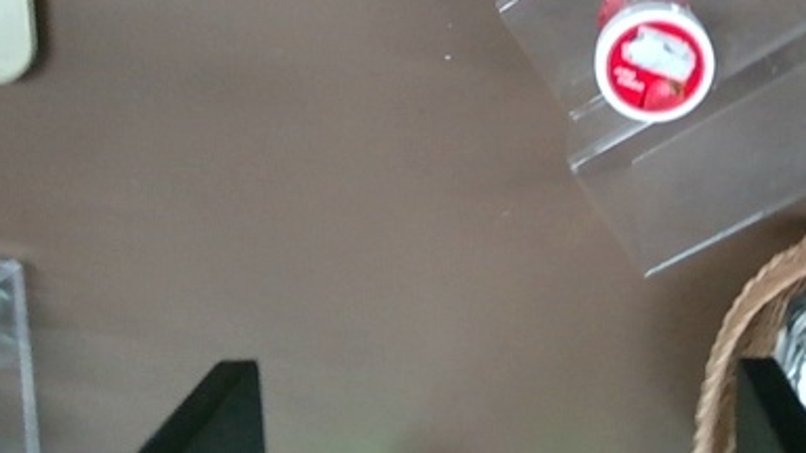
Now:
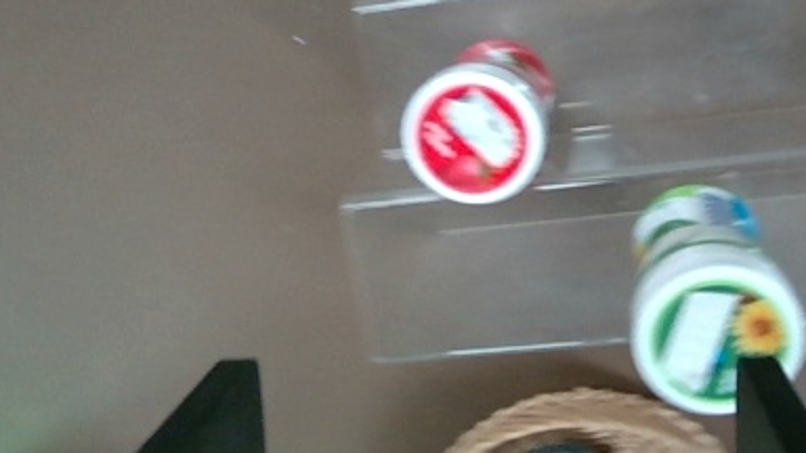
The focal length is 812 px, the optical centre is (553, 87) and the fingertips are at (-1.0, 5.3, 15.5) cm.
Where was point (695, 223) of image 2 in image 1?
out of view
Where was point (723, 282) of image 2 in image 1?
out of view
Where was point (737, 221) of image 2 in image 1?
out of view
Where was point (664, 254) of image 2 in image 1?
out of view
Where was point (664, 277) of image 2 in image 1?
out of view
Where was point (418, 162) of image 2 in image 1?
[620, 104]
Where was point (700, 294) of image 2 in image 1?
out of view
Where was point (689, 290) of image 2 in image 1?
out of view
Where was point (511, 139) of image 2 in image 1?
[686, 53]
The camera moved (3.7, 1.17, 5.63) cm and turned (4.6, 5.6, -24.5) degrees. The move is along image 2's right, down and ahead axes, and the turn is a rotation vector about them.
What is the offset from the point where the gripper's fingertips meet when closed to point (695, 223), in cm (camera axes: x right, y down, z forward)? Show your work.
In image 1: out of view, so can't triangulate
Depth ≈ 30.4 cm
Right of the camera = (x − centre x) × depth / focal length = (695 − 553) × 30.4 / 812 = 5.3 cm
Down from the camera = (y − centre y) × depth / focal length = (223 − 87) × 30.4 / 812 = 5.1 cm
From the fingertips = (right, down, depth) − fingertips = (5.3, 5.1, 30.4) − (-1.0, 5.3, 15.5) = (6.3, -0.2, 14.9) cm
Between the fingers? no
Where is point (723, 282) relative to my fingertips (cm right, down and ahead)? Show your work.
In image 1: out of view, so can't triangulate
Depth ≈ 25.9 cm
Right of the camera = (x − centre x) × depth / focal length = (723 − 553) × 25.9 / 812 = 5.4 cm
Down from the camera = (y − centre y) × depth / focal length = (282 − 87) × 25.9 / 812 = 6.2 cm
From the fingertips = (right, down, depth) − fingertips = (5.4, 6.2, 25.9) − (-1.0, 5.3, 15.5) = (6.4, 0.9, 10.4) cm
Between the fingers? no
